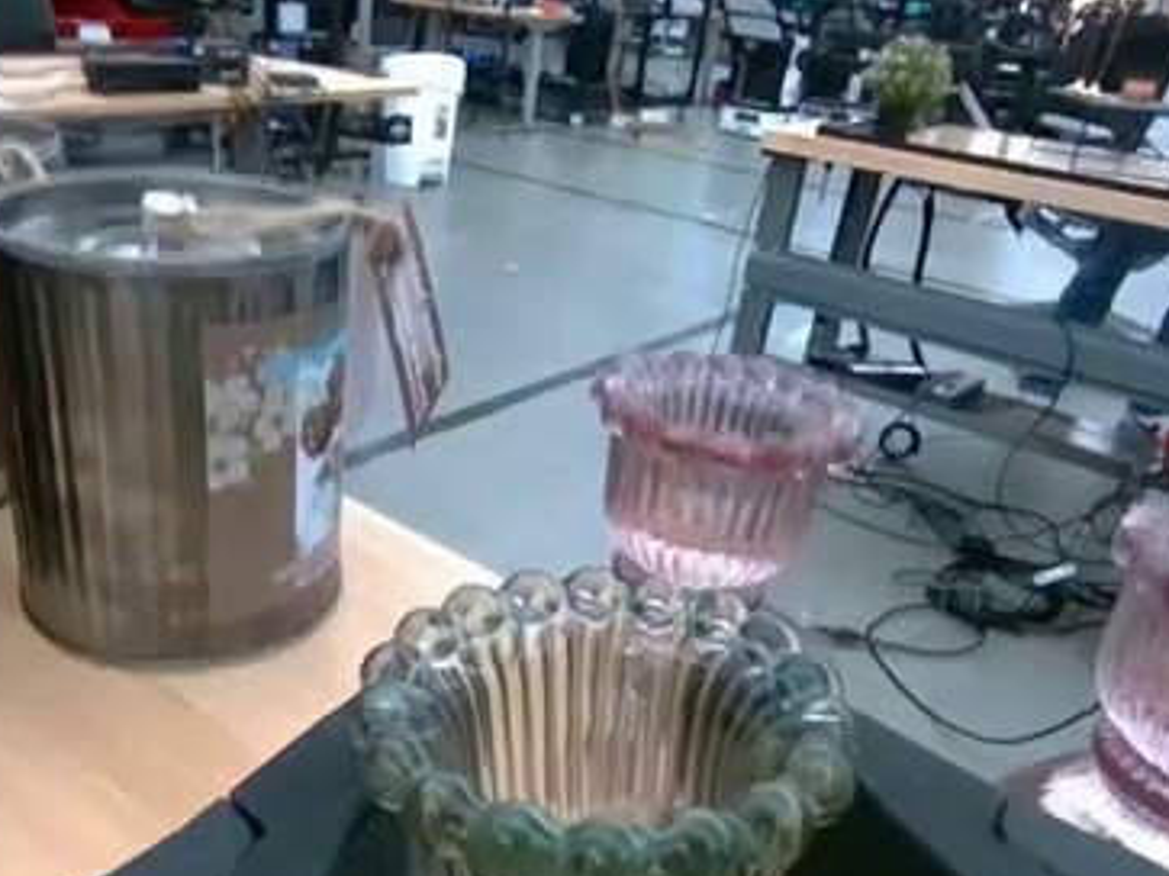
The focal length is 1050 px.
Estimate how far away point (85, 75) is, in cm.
235.1
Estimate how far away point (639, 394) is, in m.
0.160
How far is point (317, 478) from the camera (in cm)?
22.9
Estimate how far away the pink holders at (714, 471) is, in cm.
15.6
